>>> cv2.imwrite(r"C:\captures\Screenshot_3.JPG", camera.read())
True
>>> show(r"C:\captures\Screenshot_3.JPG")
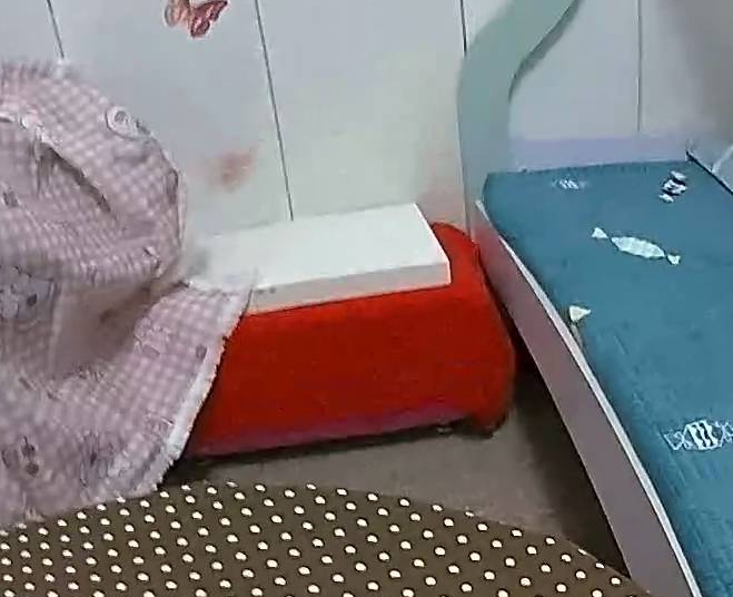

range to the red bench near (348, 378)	1.26 m.
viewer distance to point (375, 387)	1.28 m.
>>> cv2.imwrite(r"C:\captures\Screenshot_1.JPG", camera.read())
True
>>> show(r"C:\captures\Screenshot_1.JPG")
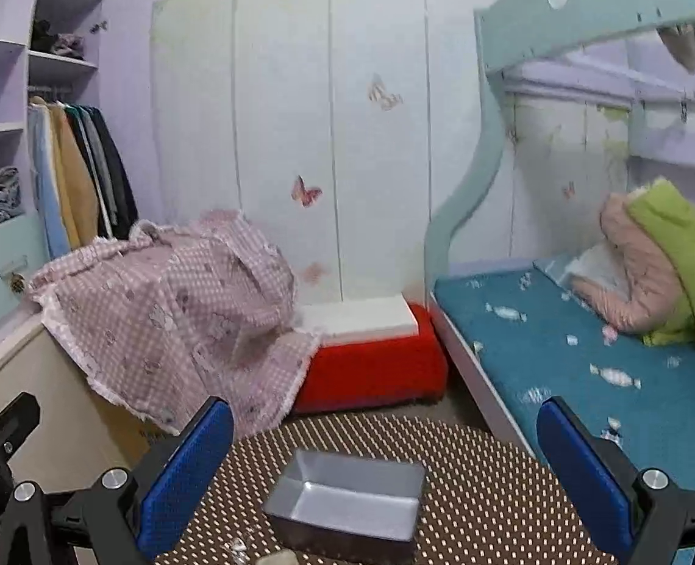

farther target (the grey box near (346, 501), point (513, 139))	Point (513, 139).
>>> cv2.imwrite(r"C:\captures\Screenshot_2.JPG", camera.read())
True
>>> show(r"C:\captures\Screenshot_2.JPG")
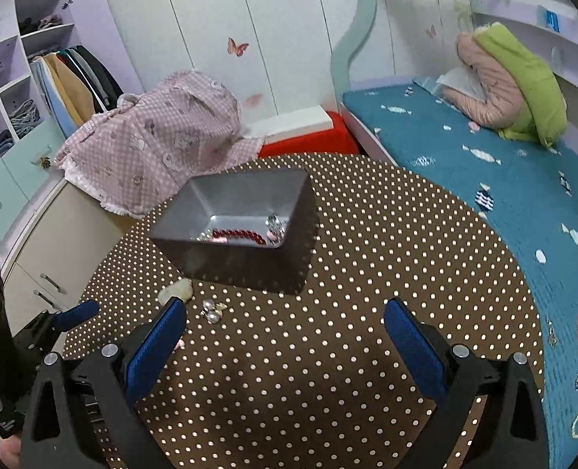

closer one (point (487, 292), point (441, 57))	Point (487, 292).
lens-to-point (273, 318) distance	0.20 m.
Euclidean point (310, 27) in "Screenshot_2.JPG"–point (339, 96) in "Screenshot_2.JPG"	0.47 m.
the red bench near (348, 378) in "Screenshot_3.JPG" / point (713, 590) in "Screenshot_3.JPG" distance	0.80 m.
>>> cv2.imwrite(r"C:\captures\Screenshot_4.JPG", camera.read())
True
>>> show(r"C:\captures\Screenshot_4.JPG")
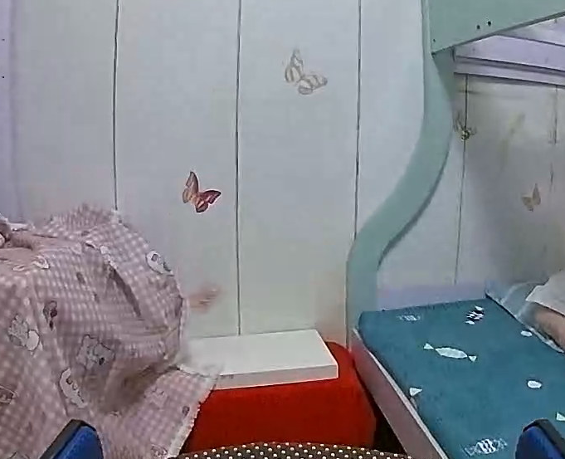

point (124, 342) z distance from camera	1.18 m.
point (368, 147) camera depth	1.70 m.
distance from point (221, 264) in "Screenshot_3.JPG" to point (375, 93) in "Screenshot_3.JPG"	0.47 m.
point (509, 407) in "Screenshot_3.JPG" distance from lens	1.46 m.
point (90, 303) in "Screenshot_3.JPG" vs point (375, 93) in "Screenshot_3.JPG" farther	Point (375, 93) in "Screenshot_3.JPG".
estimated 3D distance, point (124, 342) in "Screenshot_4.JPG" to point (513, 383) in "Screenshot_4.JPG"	1.01 m.
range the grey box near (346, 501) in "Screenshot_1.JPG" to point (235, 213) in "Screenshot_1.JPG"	1.26 m.
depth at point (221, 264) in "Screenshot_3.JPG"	1.33 m.
